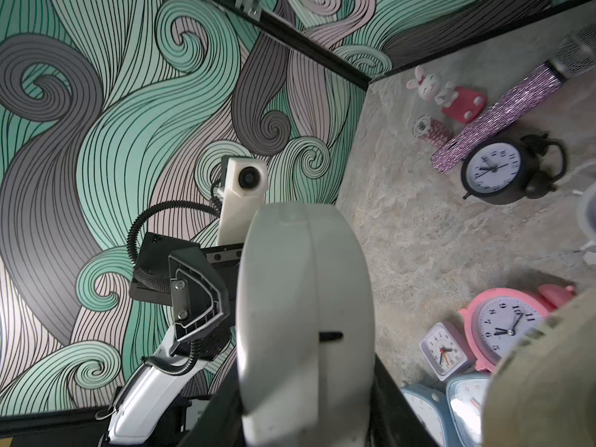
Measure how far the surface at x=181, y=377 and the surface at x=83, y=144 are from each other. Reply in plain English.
A string stretched from the surface at x=181, y=377 to the surface at x=83, y=144 would measure 0.517 metres.
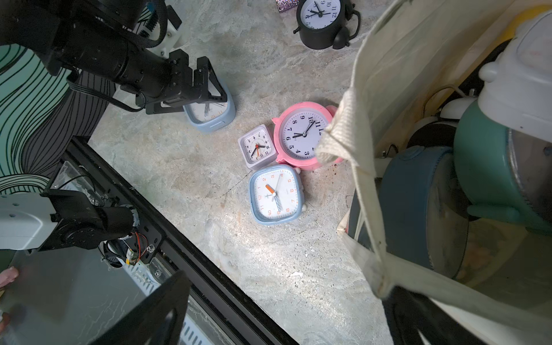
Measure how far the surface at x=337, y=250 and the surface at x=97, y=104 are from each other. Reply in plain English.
A string stretched from the surface at x=337, y=250 to the surface at x=97, y=104 would measure 0.725 metres.
